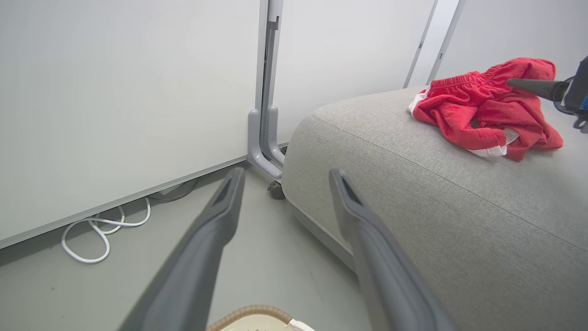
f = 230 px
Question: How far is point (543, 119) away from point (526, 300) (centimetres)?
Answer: 25.2 centimetres

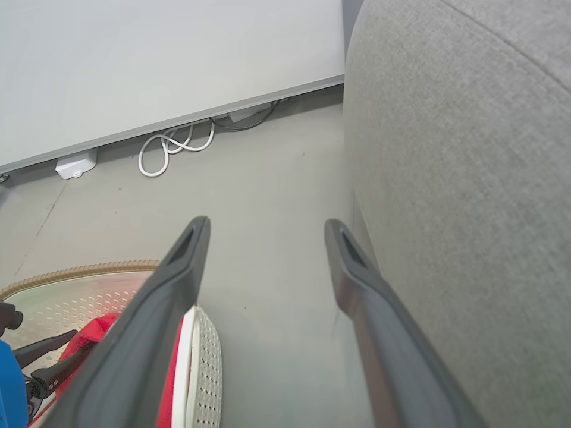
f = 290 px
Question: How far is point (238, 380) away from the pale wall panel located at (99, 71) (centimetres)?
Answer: 60.2 centimetres

